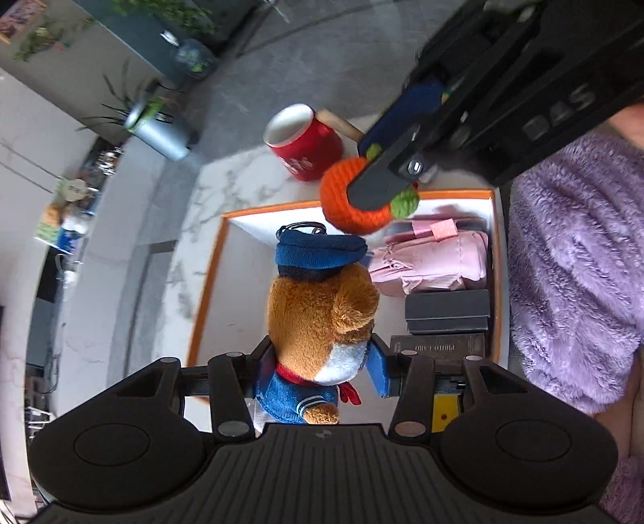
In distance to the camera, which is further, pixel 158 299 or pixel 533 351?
pixel 158 299

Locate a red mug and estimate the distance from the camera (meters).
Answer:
[306,141], 0.360 meters

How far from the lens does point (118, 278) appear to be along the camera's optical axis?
1381mm

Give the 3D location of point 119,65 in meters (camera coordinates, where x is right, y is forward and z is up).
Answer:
(-1.419, 1.370, 1.412)

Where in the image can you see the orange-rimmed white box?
(209, 282)

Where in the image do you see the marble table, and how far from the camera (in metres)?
[226, 181], 0.543 metres

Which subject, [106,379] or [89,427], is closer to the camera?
[89,427]

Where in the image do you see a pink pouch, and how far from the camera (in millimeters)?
(435, 258), 225 millimeters

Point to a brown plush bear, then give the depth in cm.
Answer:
(322,314), 11.8 cm

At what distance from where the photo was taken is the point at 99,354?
124.1 cm

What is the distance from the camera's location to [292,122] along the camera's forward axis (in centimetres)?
38.6

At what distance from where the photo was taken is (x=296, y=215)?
28.5cm

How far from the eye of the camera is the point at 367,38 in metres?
1.219

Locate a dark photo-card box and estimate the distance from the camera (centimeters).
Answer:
[439, 346], 22.0 centimeters

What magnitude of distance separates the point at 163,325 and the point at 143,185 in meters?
1.404

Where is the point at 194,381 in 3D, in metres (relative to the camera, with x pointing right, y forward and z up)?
(-0.042, 0.088, -0.037)

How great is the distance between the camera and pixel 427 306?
0.752 ft

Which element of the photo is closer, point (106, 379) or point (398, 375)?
point (398, 375)

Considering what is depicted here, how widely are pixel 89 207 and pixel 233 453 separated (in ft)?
6.004

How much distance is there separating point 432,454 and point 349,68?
4.861ft

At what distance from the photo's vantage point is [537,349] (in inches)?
8.05

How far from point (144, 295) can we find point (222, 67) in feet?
5.913

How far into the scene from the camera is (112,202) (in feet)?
4.403
